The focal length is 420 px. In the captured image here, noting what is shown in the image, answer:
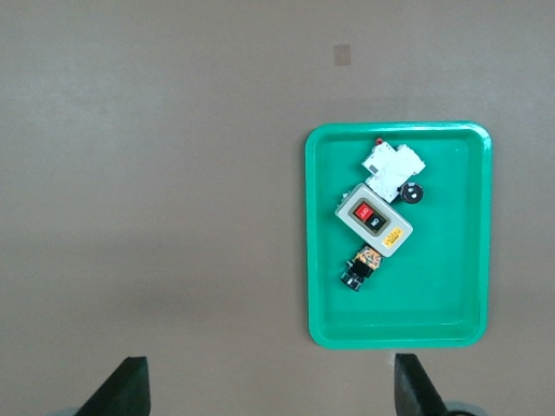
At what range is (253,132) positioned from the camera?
60.9cm

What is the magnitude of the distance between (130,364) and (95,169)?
54.3cm

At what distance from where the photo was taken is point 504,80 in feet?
1.89

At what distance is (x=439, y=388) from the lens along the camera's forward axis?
640 millimetres

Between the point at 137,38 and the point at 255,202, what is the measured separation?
29.0 cm

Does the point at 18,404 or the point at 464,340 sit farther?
the point at 18,404

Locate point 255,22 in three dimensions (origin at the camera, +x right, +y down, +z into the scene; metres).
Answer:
(-0.031, -0.263, 0.589)

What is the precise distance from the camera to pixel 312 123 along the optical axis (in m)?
0.60

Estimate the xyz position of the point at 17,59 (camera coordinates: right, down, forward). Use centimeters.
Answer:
(-37.5, -21.5, 61.8)

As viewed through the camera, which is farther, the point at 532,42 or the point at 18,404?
the point at 18,404

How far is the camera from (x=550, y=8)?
560 mm

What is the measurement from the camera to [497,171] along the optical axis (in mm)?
593

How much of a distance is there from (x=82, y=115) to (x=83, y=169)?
0.258ft

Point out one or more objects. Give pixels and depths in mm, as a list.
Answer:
- green tray (324, 310): 629 mm

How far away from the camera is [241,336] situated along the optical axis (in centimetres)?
64.9

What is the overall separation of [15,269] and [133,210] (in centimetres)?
21.0

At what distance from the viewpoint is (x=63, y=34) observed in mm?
609

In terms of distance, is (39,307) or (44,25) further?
(39,307)
